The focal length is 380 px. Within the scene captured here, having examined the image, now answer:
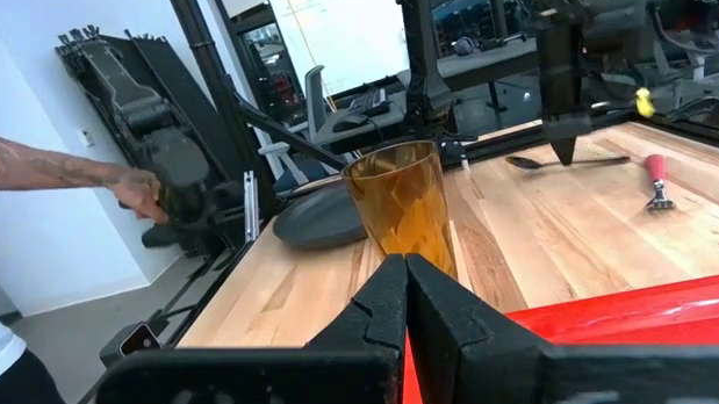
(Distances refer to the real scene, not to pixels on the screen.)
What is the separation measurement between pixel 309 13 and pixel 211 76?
2.93 m

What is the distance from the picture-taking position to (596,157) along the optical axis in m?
0.59

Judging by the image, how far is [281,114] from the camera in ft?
12.44

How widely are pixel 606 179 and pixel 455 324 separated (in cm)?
56.1

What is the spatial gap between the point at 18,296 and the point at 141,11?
250.1cm

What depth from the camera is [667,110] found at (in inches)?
24.57

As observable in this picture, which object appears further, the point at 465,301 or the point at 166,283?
the point at 166,283

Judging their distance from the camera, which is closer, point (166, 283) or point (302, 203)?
point (302, 203)

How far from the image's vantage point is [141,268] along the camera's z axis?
9.586ft

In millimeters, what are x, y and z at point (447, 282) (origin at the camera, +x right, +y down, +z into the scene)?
(20, 18, 83)

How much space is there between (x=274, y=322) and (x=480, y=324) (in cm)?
42.4

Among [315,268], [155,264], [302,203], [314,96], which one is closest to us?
[315,268]

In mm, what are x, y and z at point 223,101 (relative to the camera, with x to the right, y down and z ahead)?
(-262, -194, 737)

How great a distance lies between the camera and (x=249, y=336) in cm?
44.0

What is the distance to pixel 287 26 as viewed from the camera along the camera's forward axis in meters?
3.32

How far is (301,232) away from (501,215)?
0.34m

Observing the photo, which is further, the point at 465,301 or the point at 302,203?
the point at 302,203

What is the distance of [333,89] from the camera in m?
3.54

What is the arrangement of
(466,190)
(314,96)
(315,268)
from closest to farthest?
1. (315,268)
2. (466,190)
3. (314,96)

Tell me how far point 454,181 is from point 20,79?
2.94m

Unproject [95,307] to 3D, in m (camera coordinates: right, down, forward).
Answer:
(-2.029, 0.810, 2.935)

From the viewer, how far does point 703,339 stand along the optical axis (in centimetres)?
25.4

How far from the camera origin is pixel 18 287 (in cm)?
299.4
